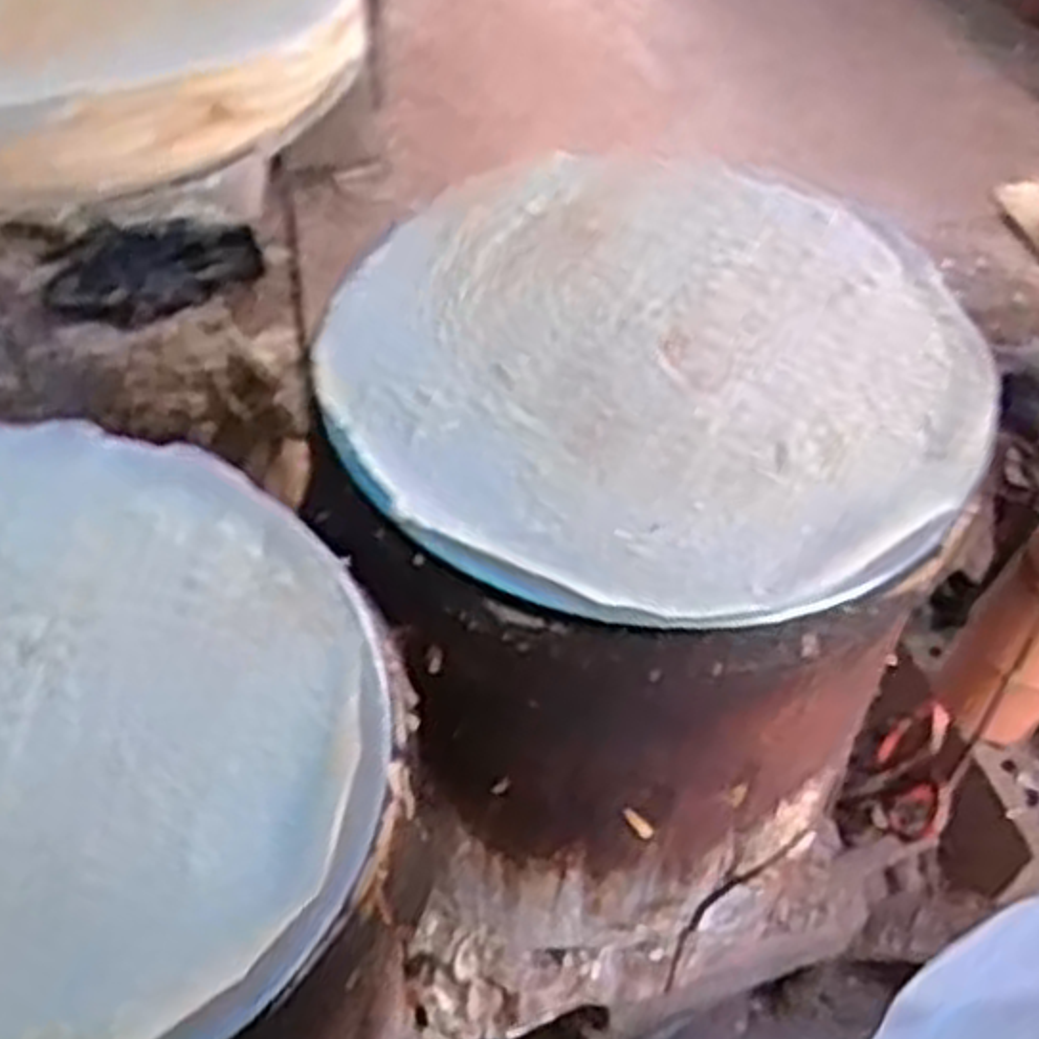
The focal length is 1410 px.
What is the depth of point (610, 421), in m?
0.77
